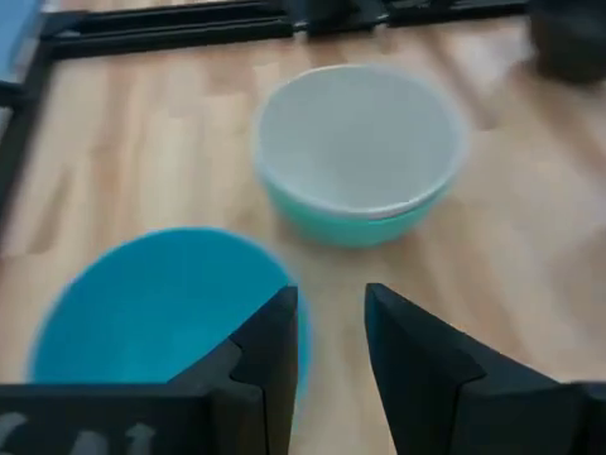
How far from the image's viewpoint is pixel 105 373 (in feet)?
0.794

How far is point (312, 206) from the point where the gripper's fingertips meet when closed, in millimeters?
157

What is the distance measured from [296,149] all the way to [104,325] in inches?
7.26

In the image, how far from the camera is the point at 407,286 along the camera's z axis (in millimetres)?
324

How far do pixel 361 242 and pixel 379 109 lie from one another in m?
0.109

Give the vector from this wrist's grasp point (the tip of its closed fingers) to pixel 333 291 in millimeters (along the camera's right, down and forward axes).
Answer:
(17, 30, 211)

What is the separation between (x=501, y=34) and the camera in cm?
55.2

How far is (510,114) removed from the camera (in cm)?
45.3

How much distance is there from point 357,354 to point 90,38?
0.501 meters

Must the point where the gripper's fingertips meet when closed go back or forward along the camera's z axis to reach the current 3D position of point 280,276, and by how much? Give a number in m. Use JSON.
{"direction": "forward", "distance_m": 0.137}

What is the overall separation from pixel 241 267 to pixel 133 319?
0.080 meters

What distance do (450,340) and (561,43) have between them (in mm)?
482

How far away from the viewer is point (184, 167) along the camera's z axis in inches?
15.64

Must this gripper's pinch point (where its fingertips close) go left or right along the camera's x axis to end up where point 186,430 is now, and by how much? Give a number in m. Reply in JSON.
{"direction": "left", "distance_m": 0.018}

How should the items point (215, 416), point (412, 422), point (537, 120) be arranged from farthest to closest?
1. point (537, 120)
2. point (412, 422)
3. point (215, 416)

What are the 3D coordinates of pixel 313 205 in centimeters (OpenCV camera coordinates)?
(0.7, -1.4, 26.1)

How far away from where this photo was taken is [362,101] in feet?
1.070

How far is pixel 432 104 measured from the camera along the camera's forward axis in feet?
0.997

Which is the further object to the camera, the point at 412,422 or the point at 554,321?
the point at 554,321

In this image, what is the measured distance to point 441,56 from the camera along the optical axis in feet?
1.706

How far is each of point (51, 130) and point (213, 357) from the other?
18.07 inches

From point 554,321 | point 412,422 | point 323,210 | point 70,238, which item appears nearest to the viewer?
point 412,422

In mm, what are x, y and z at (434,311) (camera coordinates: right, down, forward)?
(100, 64, 312)

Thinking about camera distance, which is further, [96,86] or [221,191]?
[96,86]

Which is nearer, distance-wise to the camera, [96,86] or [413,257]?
[413,257]

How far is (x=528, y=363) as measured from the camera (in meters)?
0.289

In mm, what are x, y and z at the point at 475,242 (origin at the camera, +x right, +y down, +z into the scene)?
(146, 12, 350)
